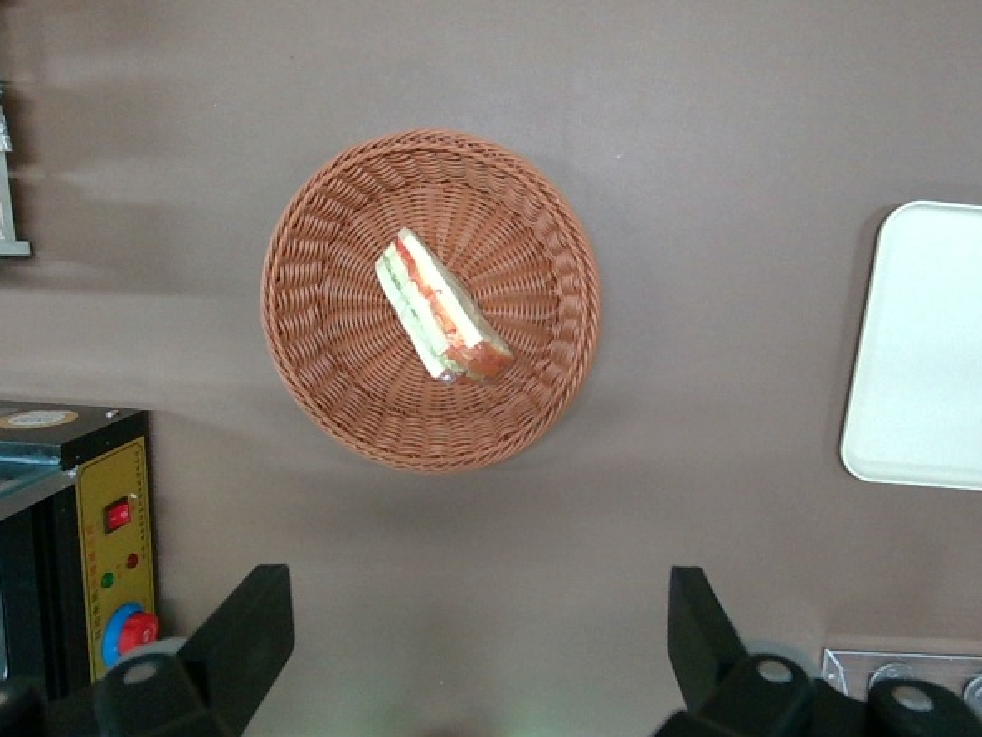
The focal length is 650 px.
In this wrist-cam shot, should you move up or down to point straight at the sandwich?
In the picture, up.

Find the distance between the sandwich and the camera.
Roughly 0.485 metres.

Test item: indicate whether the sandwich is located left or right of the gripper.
I'm going with left.

